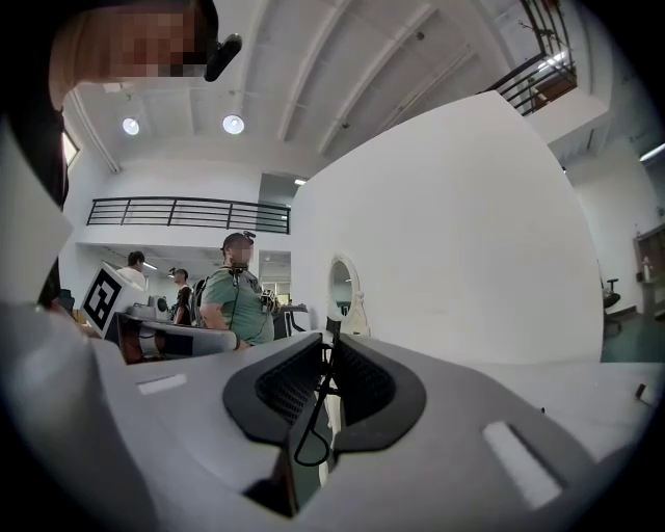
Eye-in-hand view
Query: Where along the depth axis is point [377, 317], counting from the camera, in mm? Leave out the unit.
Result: 1127
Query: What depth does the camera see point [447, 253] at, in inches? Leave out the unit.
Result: 27.8
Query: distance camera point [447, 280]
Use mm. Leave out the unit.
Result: 700
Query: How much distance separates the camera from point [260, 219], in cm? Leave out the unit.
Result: 376.8
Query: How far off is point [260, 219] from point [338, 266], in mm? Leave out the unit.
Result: 3082
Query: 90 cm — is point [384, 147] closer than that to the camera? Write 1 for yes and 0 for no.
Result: 0
